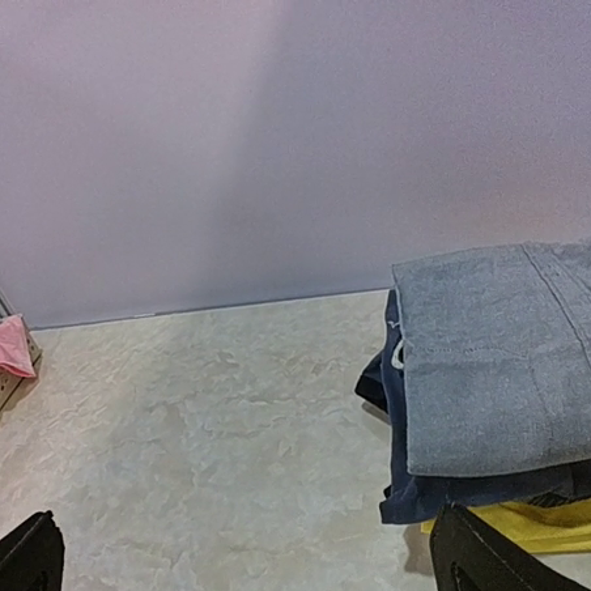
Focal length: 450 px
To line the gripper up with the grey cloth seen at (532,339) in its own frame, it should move 18.2 centimeters right and 2.9 centimeters down.
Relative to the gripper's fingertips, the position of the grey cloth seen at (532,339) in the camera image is higher.
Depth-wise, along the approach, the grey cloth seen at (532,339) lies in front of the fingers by 14.7 centimeters.
